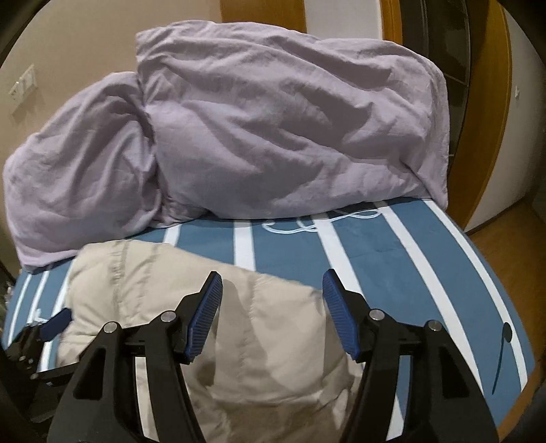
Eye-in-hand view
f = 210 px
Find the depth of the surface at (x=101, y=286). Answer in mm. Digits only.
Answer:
126
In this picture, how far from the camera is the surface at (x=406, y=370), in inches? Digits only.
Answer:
5.9
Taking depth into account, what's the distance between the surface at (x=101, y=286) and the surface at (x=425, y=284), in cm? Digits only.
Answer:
37.3
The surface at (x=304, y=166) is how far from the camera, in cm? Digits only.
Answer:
28.7
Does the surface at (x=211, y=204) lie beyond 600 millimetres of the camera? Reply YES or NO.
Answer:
NO.
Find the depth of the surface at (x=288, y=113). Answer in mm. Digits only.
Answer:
248
